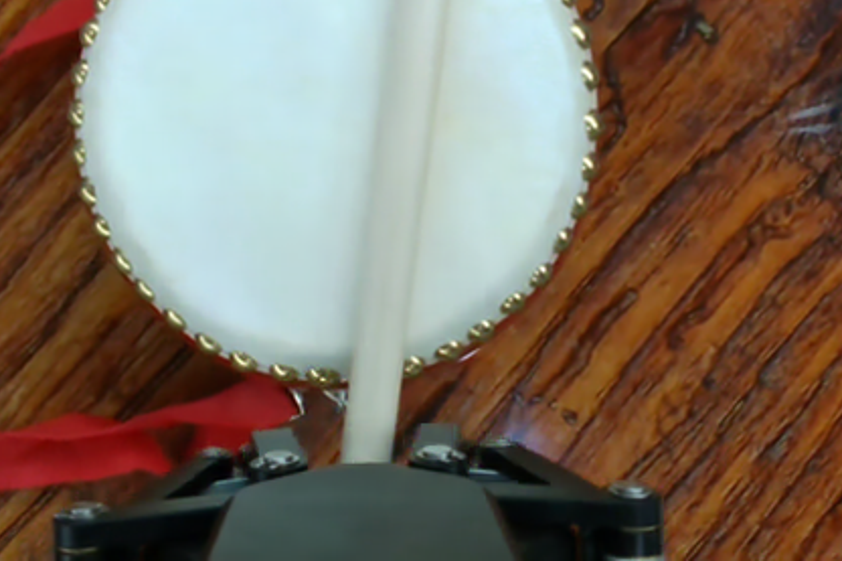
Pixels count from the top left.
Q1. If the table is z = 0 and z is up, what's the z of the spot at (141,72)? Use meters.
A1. 0.114

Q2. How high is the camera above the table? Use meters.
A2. 0.391

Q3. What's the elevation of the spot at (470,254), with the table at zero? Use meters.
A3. 0.114

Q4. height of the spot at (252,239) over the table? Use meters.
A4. 0.115

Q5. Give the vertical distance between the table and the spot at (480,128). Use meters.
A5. 0.115

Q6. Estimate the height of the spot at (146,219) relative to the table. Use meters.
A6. 0.114

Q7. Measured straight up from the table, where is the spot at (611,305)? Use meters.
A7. 0.000

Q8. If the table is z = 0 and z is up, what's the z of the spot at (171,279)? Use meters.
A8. 0.113

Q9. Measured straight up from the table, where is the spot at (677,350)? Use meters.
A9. 0.000

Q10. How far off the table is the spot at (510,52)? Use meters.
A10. 0.114

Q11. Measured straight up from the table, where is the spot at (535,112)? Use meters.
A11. 0.113

